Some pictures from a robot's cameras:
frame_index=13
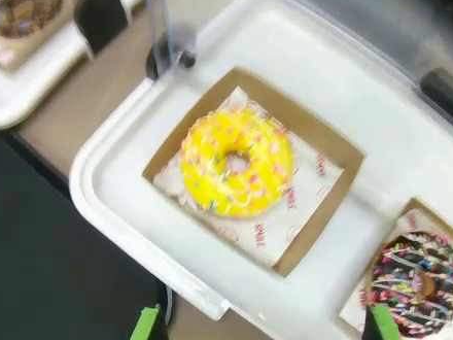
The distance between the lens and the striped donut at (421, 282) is 267 millimeters.
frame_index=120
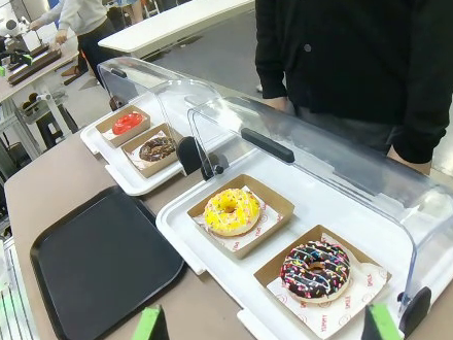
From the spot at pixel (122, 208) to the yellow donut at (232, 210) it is 265 millimeters.
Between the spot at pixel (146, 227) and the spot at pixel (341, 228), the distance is 357 millimeters.
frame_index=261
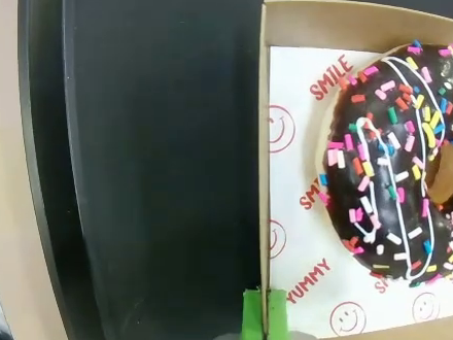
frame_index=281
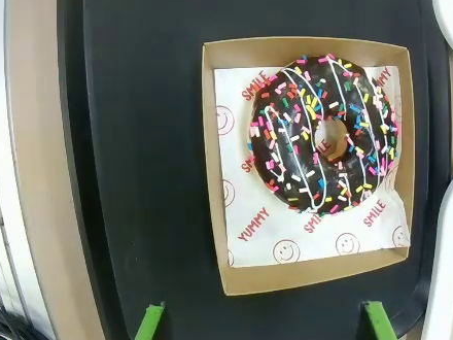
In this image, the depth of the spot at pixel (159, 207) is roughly 232 millimeters.
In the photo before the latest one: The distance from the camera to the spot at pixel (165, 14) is 133 millimeters.
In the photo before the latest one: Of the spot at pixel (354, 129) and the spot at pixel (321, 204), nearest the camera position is the spot at pixel (354, 129).
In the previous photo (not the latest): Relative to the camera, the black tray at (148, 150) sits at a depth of 143 millimeters.
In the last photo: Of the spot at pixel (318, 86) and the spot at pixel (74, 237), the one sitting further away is the spot at pixel (74, 237).
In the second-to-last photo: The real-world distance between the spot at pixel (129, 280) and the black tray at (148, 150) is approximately 58 millimeters.
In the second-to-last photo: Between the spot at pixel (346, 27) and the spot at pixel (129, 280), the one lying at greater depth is the spot at pixel (129, 280).
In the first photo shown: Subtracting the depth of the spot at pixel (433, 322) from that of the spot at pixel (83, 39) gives 86 millimeters.
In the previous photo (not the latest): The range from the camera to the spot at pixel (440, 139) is 114 millimeters.
